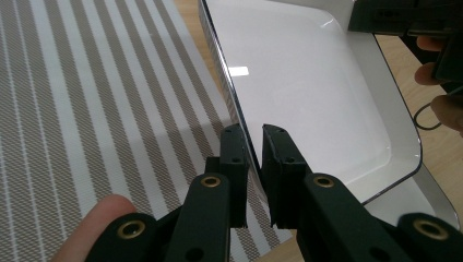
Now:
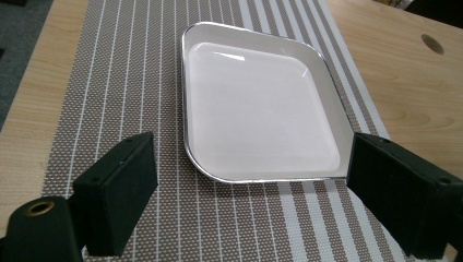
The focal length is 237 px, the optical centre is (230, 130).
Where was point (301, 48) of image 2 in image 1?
out of view
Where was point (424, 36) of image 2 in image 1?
out of view
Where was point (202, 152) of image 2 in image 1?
out of view
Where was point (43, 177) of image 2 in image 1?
out of view
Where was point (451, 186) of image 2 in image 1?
on the gripper
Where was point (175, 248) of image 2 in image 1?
out of view
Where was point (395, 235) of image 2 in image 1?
on the gripper
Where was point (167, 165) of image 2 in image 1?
out of view
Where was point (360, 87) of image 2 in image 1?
[175, 21]
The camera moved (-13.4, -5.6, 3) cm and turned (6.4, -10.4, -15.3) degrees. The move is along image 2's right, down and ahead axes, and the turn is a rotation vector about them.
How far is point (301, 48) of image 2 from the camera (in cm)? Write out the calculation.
In image 1: out of view, so can't triangulate
Estimated depth ≈ 25.6 cm
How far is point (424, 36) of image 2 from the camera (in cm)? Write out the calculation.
In image 1: out of view, so can't triangulate
Estimated depth ≈ 41.8 cm
